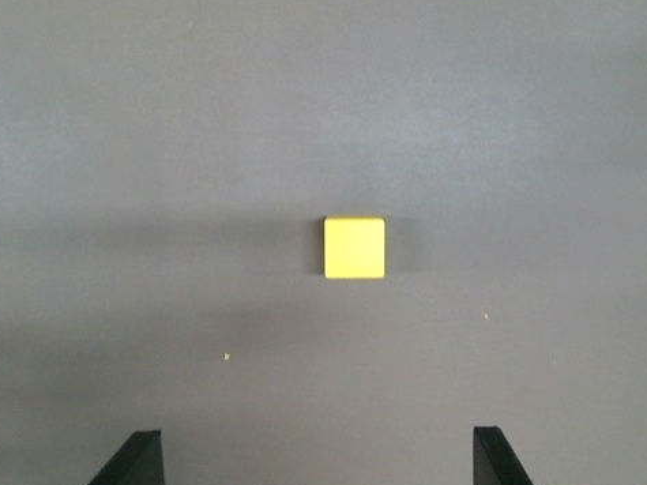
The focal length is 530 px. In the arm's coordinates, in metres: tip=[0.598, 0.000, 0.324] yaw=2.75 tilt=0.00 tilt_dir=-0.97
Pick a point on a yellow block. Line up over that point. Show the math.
Yellow block: at (354, 254)
Spot straight below the gripper: (337, 279)
Offset right in the picture ≈ 0.015 m
Offset up in the picture ≈ 0.021 m
Picture right, in the arm's axes = (cos(yaw), sin(yaw)) = (cos(2.75), sin(2.75)) = (-0.924, 0.382)
Picture up, in the arm's axes = (-sin(yaw), cos(yaw)) = (-0.382, -0.924)
Move = offset right × picture right + offset up × picture up = 0.015 × (-0.924, 0.382) + 0.021 × (-0.382, -0.924) = (-0.022, -0.014) m
Goal = tip + move = (0.598, 0.000) + (-0.022, -0.014) = (0.576, -0.014) m
Length of the move = √((-0.022)² + (-0.014)²) = 0.026 m
Lined up to begin with (within 0.02 m)? 0.026 ≥ 0.02, so no
